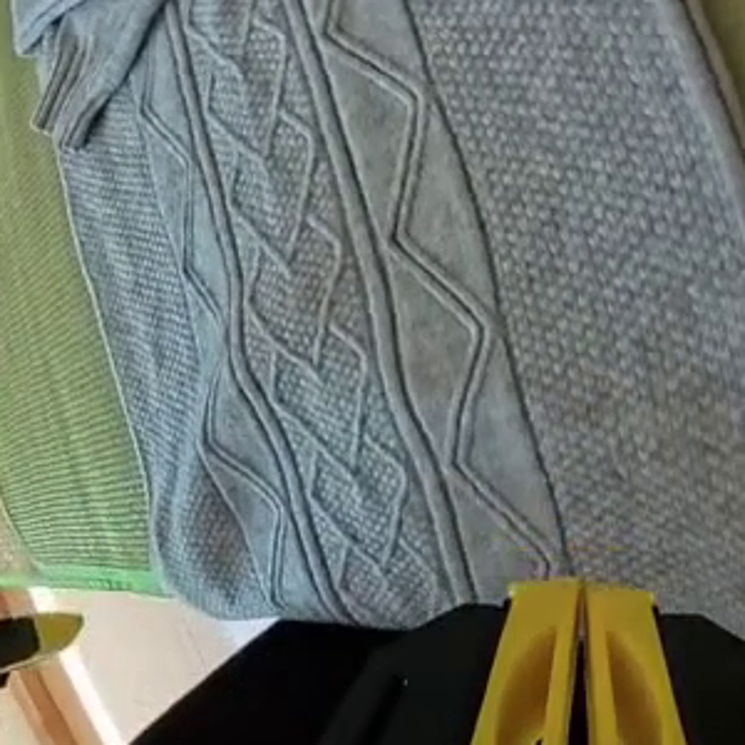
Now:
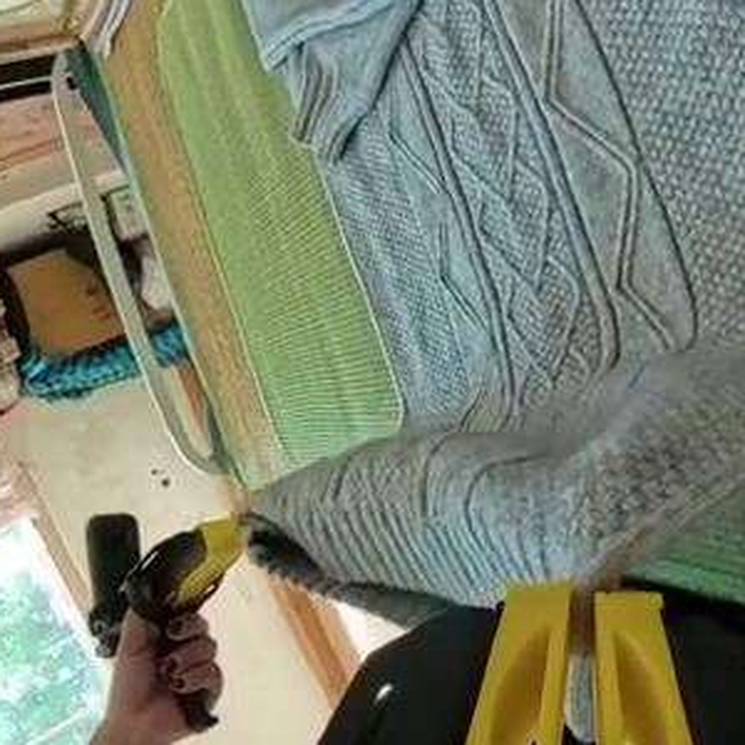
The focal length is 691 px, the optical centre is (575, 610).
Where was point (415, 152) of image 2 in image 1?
[167, 123]
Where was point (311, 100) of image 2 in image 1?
[60, 80]
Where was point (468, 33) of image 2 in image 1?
out of view
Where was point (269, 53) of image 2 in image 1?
[24, 33]
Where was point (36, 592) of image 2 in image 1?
out of view
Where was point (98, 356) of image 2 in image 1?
out of view
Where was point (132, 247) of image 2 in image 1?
out of view
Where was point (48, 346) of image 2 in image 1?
out of view
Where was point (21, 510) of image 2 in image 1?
out of view
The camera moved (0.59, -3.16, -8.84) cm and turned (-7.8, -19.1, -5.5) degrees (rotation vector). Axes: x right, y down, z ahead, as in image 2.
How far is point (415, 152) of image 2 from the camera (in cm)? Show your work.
In image 1: (167, 123)
Lens distortion: too large to triangulate
Estimated depth ≈ 40.8 cm
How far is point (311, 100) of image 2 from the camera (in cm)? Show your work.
In image 1: (60, 80)
Lens distortion: too large to triangulate
Estimated depth ≈ 43.4 cm
